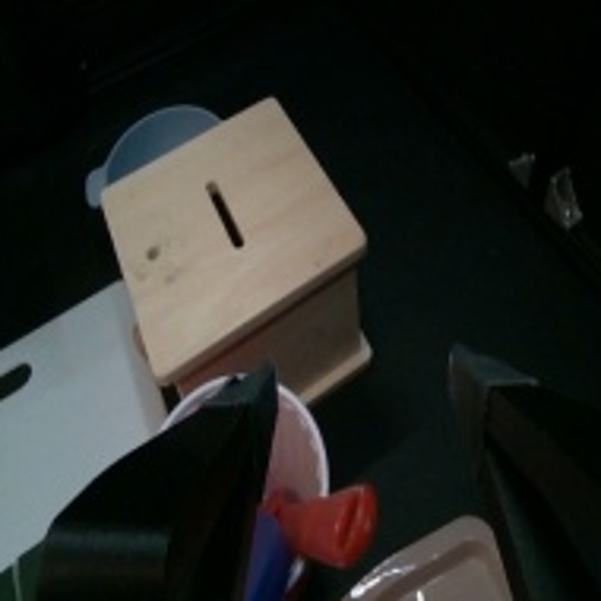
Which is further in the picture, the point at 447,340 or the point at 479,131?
the point at 479,131

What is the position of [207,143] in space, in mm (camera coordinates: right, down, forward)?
(-70, -89, 383)

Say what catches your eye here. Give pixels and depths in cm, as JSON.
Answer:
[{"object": "blue knife", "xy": [267, 561], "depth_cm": 20.9}, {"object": "red knife", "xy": [324, 523], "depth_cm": 20.3}]

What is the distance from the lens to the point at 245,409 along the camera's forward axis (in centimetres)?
11.2

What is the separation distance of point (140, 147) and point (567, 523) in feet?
1.572

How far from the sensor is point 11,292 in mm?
488

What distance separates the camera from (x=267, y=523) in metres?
0.255

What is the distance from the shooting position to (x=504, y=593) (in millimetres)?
306

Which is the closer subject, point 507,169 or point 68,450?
point 68,450

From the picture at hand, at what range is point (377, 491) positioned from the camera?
0.354 meters

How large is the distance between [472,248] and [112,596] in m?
0.431

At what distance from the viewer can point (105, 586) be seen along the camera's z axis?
71 mm

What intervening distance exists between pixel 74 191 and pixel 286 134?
11.37 inches

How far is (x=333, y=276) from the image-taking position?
0.327 metres

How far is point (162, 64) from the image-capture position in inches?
25.73

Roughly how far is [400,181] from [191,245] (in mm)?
249

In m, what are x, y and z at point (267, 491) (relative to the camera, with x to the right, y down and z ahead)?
(-0.022, 0.097, 0.334)

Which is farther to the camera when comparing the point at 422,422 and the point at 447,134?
the point at 447,134
